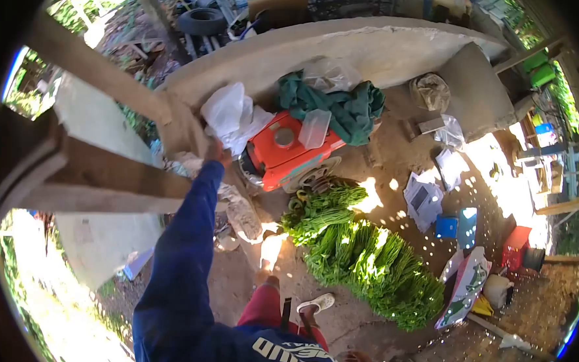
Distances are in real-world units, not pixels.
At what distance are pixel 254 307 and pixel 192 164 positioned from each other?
59.7 centimetres

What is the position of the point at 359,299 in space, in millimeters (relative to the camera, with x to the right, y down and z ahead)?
(484, 830, 1166)

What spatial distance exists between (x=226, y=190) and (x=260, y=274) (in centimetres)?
45.4

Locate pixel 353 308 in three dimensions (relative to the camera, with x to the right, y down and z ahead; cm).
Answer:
(46.8, 95.3, 122.7)

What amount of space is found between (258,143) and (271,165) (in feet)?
0.40

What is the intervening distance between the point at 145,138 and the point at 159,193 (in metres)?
1.32

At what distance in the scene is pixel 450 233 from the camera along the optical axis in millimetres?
1316

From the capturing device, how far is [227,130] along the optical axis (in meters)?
0.81

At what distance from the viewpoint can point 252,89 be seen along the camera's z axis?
2.603ft

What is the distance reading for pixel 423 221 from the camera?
1294mm

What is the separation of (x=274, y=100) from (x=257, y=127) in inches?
7.75

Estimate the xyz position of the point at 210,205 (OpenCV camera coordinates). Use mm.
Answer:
(-189, 58, 456)

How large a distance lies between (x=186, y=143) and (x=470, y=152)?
7.457ft

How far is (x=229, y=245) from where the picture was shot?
1.36 m

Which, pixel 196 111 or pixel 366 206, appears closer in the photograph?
pixel 196 111

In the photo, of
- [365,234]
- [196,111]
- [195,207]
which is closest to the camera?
[195,207]

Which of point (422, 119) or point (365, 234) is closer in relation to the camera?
point (365, 234)

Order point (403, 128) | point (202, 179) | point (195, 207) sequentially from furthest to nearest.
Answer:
point (403, 128), point (202, 179), point (195, 207)

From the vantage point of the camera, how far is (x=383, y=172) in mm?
1351

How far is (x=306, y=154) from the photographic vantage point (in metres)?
0.83

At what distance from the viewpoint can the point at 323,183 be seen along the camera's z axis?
1.08m

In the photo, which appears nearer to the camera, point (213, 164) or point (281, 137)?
point (213, 164)

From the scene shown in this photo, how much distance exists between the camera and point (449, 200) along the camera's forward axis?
51.91 inches
